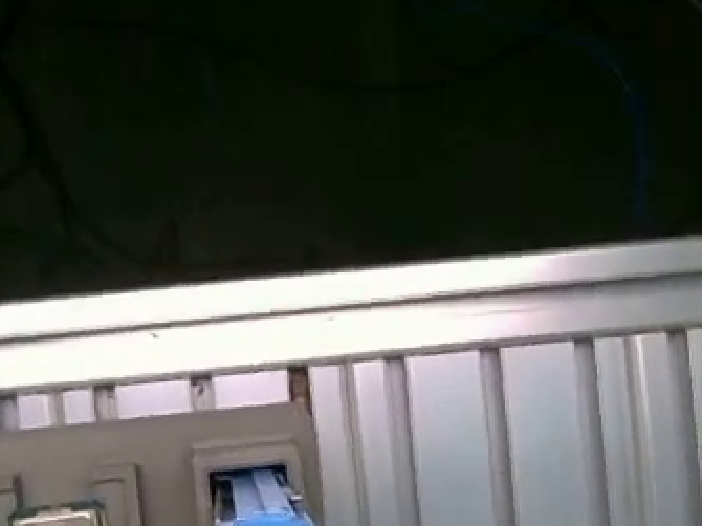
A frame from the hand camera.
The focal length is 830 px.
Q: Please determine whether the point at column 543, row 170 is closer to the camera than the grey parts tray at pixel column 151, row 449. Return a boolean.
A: false
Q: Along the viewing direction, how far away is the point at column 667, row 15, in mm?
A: About 1304 millimeters from the camera.
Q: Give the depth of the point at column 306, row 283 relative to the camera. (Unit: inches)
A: About 13 inches.
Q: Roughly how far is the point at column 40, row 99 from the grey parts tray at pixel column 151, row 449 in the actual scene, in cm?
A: Straight line: 97 centimeters.
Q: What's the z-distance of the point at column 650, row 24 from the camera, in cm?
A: About 130 centimeters.
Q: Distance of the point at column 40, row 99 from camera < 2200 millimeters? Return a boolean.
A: true
